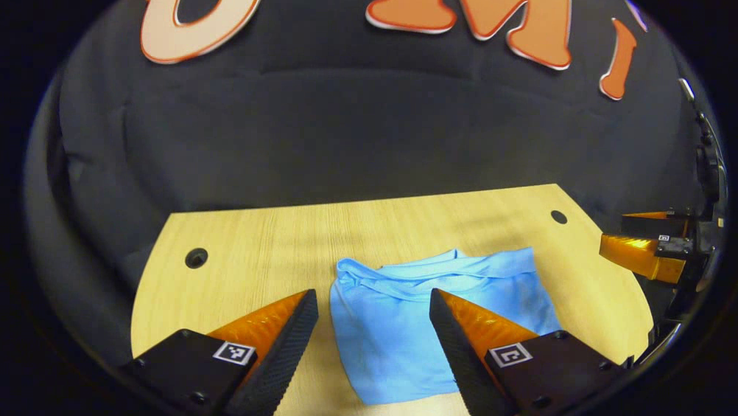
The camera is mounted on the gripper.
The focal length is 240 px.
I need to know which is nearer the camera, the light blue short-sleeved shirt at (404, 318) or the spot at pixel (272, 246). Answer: The light blue short-sleeved shirt at (404, 318), I think.
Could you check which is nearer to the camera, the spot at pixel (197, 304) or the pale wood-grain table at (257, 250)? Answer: The nearer one is the spot at pixel (197, 304).
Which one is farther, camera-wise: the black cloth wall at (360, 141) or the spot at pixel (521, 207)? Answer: The spot at pixel (521, 207).
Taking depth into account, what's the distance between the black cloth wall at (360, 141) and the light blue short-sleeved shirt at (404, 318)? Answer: Approximately 32 centimetres.
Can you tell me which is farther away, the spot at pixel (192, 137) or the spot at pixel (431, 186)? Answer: The more distant is the spot at pixel (431, 186).
